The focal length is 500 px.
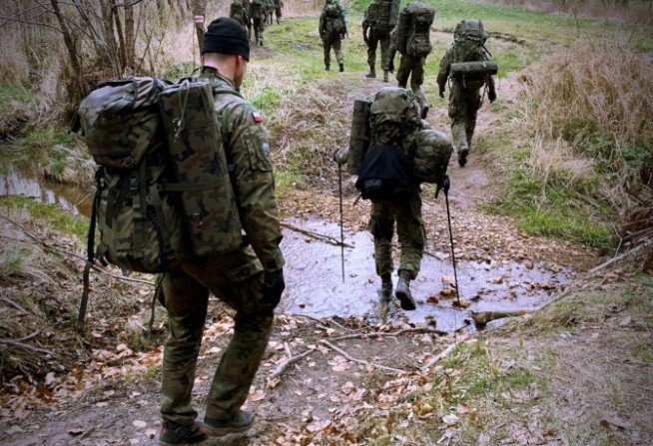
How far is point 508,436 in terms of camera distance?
2.74 meters

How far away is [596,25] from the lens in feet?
60.0

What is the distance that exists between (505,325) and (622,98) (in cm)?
674

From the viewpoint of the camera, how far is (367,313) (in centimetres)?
521

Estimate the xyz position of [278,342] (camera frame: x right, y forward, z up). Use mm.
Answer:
(-439, 4555, -1086)

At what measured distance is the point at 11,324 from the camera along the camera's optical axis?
13.7ft

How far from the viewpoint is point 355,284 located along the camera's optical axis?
230 inches

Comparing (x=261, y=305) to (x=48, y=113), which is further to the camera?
(x=48, y=113)

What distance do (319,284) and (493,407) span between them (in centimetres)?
312

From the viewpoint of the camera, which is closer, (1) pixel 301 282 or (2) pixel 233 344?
(2) pixel 233 344

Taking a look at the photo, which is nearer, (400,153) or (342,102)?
(400,153)

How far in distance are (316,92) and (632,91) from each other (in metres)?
6.16

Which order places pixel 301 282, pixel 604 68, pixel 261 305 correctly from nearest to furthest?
pixel 261 305
pixel 301 282
pixel 604 68

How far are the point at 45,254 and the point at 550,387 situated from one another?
15.9ft

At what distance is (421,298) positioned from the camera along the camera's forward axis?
551 centimetres

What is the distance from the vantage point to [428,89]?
13.5 m

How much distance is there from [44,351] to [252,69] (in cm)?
1041

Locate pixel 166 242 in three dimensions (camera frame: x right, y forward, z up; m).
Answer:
(-0.79, 2.49, -0.10)

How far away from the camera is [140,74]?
1020cm

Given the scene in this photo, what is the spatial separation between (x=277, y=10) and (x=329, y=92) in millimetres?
11805

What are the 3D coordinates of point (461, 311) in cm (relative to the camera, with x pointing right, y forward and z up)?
(141, 525, -93)

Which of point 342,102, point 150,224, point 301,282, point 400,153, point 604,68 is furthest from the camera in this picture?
point 342,102

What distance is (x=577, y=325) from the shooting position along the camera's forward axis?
3785 mm
